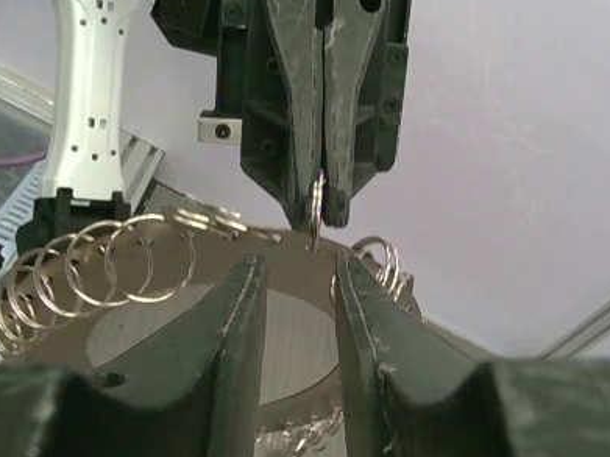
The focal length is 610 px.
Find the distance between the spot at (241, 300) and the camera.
Maybe 4in.
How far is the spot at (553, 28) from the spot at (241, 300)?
Around 28in, point to point.
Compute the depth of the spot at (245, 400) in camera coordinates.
Roughly 4in from the viewpoint.
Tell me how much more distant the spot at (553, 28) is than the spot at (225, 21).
19in farther.
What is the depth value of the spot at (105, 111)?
21in or so.
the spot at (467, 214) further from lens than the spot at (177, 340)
yep
